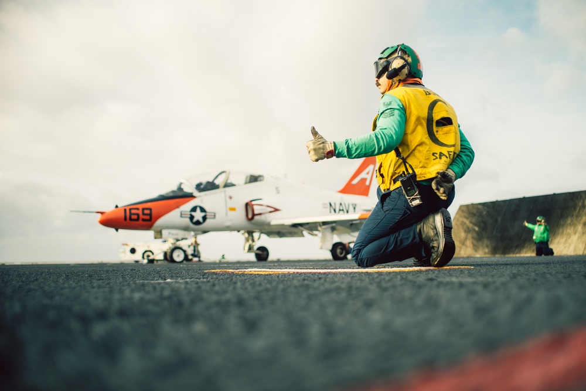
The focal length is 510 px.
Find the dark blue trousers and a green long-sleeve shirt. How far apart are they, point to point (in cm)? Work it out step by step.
Dark blue trousers: at (395, 227), depth ≈ 298.9 cm
Green long-sleeve shirt: at (394, 137), depth ≈ 270.6 cm
Gap across the image ≈ 49.8 cm
Depth gap = 298.9 - 270.6 = 28.3 cm
Straight-line distance = sqrt(gap across the image^2 + depth gap^2) = sqrt(49.8^2 + 28.3^2) = 57.3 cm
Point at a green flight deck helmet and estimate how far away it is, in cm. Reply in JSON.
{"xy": [398, 60], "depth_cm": 308.4}
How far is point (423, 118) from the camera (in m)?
2.87
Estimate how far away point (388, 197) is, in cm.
300.3
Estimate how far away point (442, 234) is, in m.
2.75
